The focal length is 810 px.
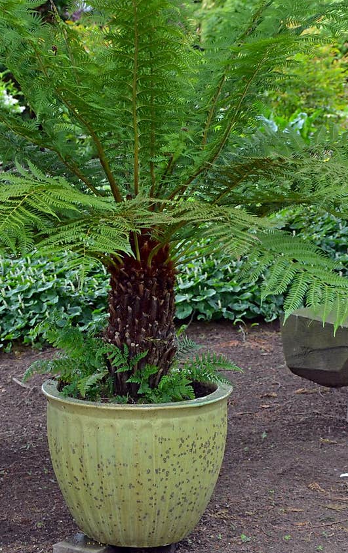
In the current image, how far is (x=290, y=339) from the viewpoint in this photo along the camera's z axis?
4043 millimetres

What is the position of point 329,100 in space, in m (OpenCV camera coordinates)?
(2.03, -2.29, 10.81)

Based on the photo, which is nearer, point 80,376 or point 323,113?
point 80,376

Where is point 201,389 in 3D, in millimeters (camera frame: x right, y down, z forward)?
(105, 432, 3105)

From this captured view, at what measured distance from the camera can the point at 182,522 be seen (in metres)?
2.89

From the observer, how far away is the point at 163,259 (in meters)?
2.94

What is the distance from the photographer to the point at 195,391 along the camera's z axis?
3.11m

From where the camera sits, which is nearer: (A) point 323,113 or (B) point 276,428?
(B) point 276,428

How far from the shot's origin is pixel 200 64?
9.47 feet

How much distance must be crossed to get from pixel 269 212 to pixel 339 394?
2.13m

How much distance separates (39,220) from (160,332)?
797 millimetres

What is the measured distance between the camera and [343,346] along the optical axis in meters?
3.82

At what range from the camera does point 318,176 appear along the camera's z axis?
2608 mm

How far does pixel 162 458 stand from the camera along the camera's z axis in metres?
2.73

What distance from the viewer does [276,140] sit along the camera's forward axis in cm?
312

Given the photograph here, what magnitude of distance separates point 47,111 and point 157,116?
403mm

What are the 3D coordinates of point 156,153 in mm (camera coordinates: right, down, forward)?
(-65, -444, 2948)

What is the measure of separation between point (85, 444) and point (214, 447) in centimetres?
47

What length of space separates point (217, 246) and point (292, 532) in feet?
4.06

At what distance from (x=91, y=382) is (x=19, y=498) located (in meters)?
1.05

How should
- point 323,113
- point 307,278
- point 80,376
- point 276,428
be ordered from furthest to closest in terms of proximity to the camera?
point 323,113 → point 276,428 → point 80,376 → point 307,278

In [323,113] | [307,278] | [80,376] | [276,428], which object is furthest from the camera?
[323,113]
